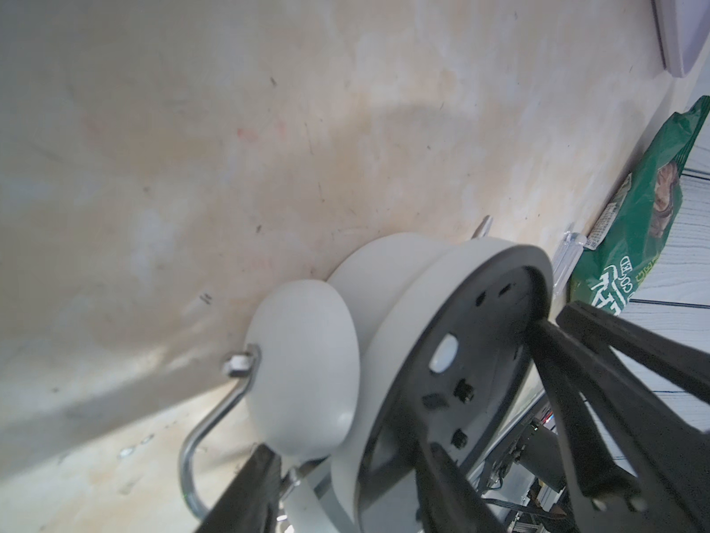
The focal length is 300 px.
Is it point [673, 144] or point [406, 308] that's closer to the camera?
Point [406, 308]
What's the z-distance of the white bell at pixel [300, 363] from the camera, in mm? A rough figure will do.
77 mm
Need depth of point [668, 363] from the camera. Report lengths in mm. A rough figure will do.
102 mm
